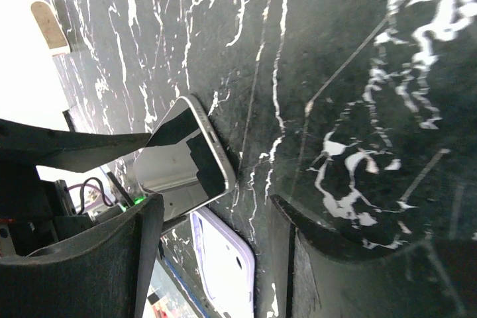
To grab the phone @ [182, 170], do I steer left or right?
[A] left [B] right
[A]
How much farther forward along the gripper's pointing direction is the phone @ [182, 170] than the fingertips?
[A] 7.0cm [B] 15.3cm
[A]
